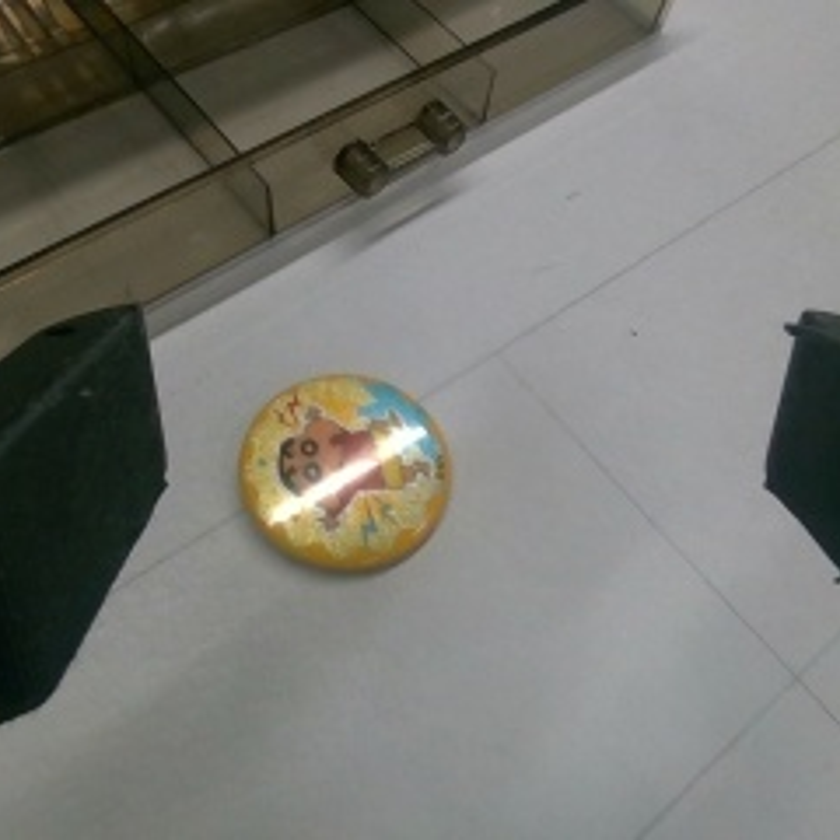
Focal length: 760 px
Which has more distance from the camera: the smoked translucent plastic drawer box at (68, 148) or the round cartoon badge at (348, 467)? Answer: smoked translucent plastic drawer box
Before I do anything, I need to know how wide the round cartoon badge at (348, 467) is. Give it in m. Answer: 0.042
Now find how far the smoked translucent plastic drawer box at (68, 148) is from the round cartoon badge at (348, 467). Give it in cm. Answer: 12.2
